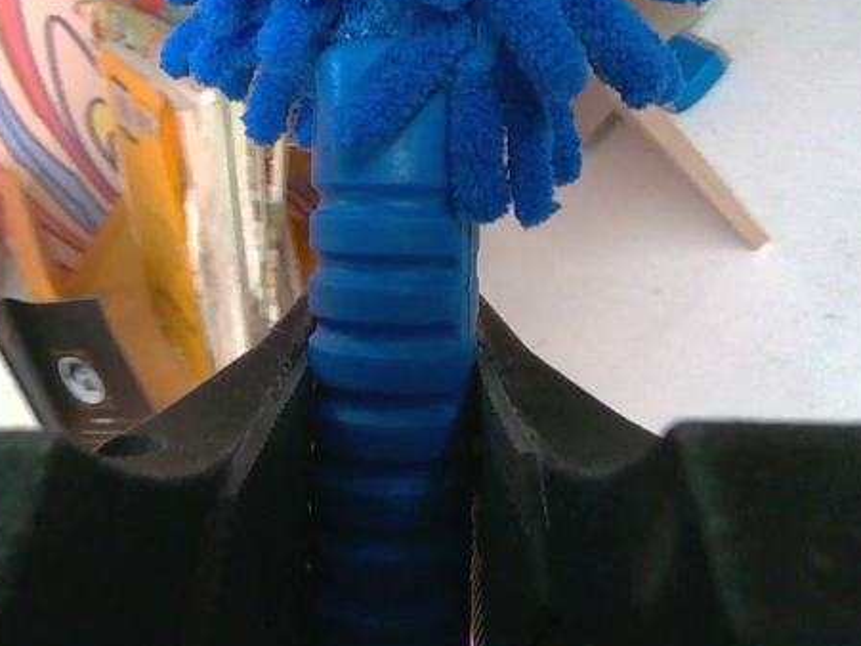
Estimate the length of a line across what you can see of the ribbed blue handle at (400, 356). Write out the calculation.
Actual size ≈ 2.3 cm
Edge pixels: (310, 356), (474, 356)
Size in pixels = 474 − 310 = 164 px
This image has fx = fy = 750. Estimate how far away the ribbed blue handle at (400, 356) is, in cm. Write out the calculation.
Distance from the camera = focal length × actual size / size in pixels = 750 × 2.3 / 164 = 10.5 cm
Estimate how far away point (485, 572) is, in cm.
9.6
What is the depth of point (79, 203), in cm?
62.2
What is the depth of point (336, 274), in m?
0.104
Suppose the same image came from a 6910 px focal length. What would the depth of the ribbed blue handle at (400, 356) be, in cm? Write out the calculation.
Distance from the camera = focal length × actual size / size in pixels = 6910 × 2.3 / 164 = 96.9 cm
